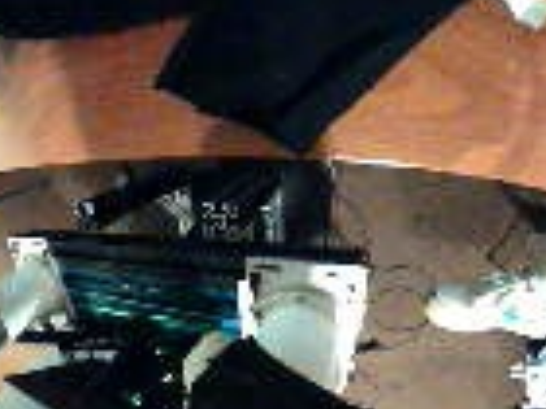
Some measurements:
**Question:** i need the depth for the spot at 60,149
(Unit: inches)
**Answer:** About 10.9 inches from the camera.

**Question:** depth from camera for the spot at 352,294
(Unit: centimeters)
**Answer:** About 30.0 centimeters.

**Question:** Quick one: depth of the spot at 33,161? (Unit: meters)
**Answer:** 0.292 meters.

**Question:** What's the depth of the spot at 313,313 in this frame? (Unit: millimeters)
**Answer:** About 288 millimeters from the camera.

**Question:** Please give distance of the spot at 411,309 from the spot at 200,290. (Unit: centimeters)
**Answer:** Around 96.5 centimeters, point to point.

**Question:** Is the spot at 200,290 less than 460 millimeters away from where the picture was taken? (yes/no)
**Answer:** Yes.

